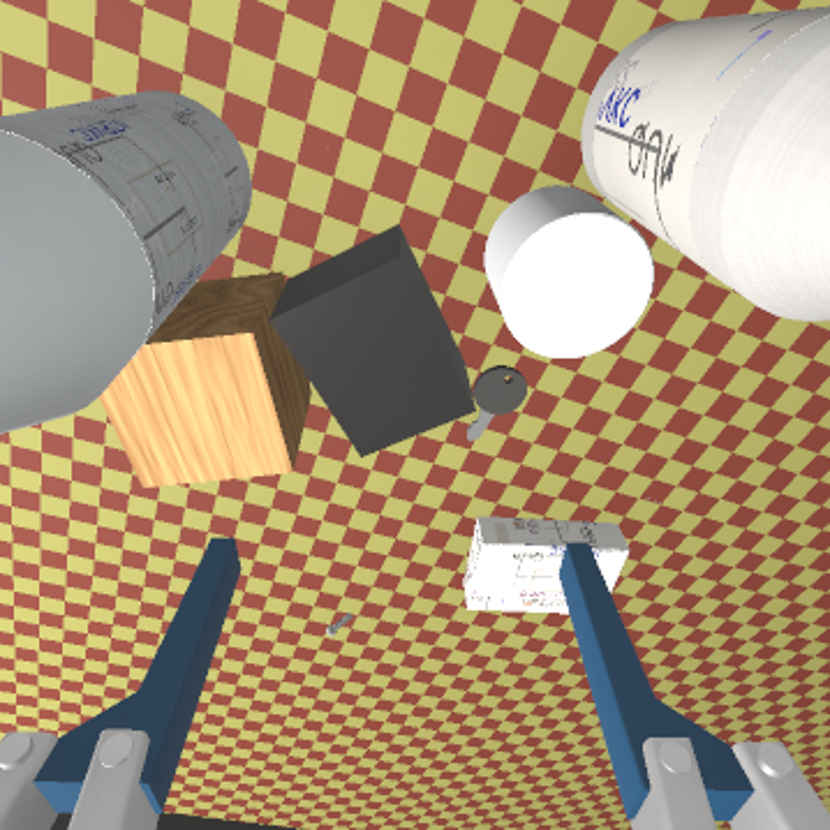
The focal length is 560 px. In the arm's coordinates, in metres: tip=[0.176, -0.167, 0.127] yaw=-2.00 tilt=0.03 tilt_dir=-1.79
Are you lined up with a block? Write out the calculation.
Block: pixel (375, 343)
Where the gripper would land: (397, 357)
Error right in the image ≈ -0.008 m
Error up in the image ≈ 0.005 m
Image right, in the arm's axes = (cos(yaw), sin(yaw)) = (cos(-2.00), sin(-2.00)) = (-0.416, -0.909)
Image up, in the arm's axes = (-sin(yaw), cos(yaw)) = (0.909, -0.416)
Move = error right × image right + error up × image up = -0.008 × (-0.416, -0.909) + 0.005 × (0.909, -0.416) = (0.008, 0.005) m
Target = tip + move = (0.176, -0.167) + (0.008, 0.005) = (0.184, -0.162) m
Length of the move = √(0.008² + 0.005²) = 0.009 m
Lined up (within 0.02 m)? 0.009 < 0.02, so yes
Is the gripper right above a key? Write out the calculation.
Key: pixel (495, 396)
Where the gripper would land: (397, 357)
Error right in the image ≈ 0.047 m
Error up in the image ≈ -0.040 m
Image right, in the arm's axes = (cos(yaw), sin(yaw)) = (cos(-2.00), sin(-2.00)) = (-0.416, -0.909)
Image up, in the arm's axes = (-sin(yaw), cos(yaw)) = (0.909, -0.416)
Move = error right × image right + error up × image up = 0.047 × (-0.416, -0.909) + (-0.040) × (0.909, -0.416) = (-0.056, -0.026) m
Target = tip + move = (0.176, -0.167) + (-0.056, -0.026) = (0.120, -0.193) m
Length of the move = √((-0.056)² + (-0.026)²) = 0.062 m
Lined up (within 0.02 m)? 0.062 ≥ 0.02, so no
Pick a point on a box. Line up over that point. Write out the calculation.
Box: pixel (530, 560)
Where the gripper would land: (397, 357)
Error right in the image ≈ 0.073 m
Error up in the image ≈ -0.130 m
Image right, in the arm's axes = (cos(yaw), sin(yaw)) = (cos(-2.00), sin(-2.00)) = (-0.416, -0.909)
Image up, in the arm's axes = (-sin(yaw), cos(yaw)) = (0.909, -0.416)
Move = error right × image right + error up × image up = 0.073 × (-0.416, -0.909) + (-0.130) × (0.909, -0.416) = (-0.149, -0.012) m
Target = tip + move = (0.176, -0.167) + (-0.149, -0.012) = (0.027, -0.179) m
Length of the move = √((-0.149)² + (-0.012)²) = 0.149 m
Lined up before the move (within 0.02 m)? 0.149 ≥ 0.02, so no
